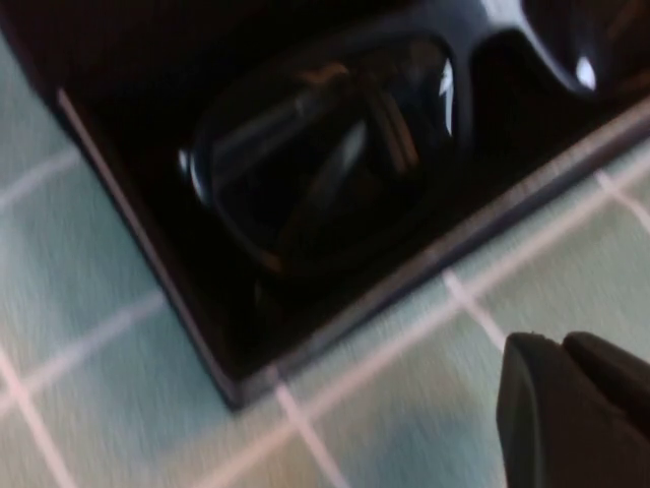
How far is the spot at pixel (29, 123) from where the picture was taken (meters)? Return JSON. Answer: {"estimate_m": 0.166}
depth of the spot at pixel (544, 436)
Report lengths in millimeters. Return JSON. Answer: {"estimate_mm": 78}
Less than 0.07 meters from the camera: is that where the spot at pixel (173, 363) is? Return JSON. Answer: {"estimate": false}
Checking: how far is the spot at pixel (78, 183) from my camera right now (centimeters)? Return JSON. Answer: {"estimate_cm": 16.2}
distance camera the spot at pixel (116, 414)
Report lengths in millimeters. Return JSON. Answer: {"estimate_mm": 149}
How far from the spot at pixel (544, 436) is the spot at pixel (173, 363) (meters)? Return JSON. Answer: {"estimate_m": 0.098}
